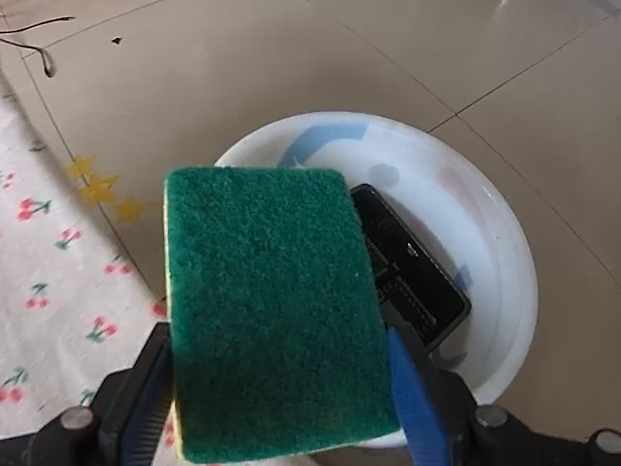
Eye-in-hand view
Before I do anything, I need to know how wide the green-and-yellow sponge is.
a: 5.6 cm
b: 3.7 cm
a
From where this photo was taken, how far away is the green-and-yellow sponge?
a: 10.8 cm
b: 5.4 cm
a
